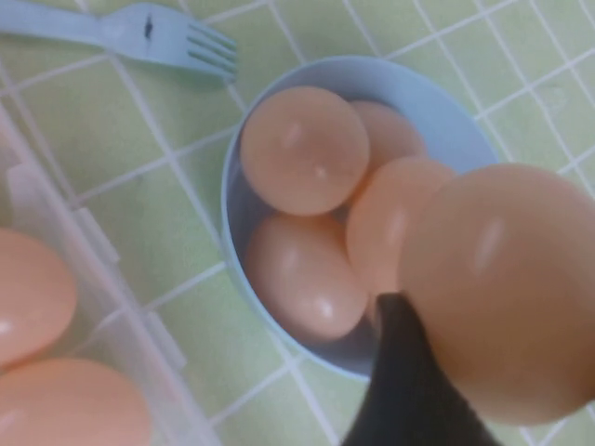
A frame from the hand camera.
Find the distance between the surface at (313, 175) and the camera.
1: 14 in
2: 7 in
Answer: 2
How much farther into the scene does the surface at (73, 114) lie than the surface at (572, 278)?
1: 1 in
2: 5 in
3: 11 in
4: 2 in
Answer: 2
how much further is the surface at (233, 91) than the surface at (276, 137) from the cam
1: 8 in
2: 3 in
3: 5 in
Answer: 2
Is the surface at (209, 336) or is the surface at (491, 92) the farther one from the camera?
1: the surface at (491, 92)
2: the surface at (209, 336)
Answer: 1
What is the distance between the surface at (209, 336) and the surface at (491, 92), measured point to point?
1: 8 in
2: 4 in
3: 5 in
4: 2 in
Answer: 1
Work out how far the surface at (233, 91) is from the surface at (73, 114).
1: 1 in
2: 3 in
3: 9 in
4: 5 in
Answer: 2
